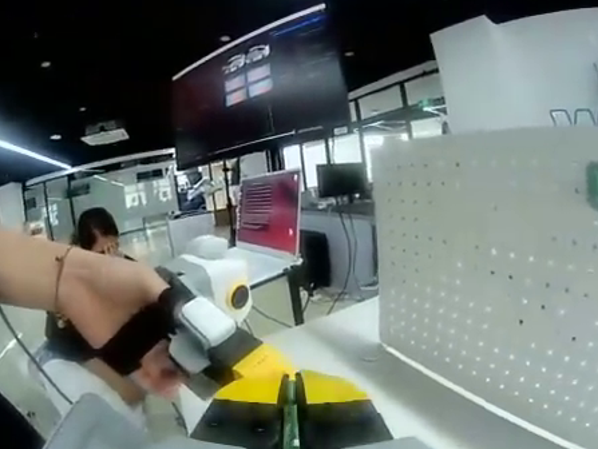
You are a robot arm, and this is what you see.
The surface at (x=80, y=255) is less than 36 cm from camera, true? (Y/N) Y
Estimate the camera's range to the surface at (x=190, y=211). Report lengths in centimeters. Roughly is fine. Approximately 462 cm
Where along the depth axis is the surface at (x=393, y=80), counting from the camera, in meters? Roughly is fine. Approximately 3.67 m
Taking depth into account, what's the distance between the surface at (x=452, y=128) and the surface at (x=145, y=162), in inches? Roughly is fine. Approximately 191 in
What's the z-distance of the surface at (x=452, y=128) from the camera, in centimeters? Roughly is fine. Approximately 240 cm
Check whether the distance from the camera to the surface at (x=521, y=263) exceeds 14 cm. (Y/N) Y
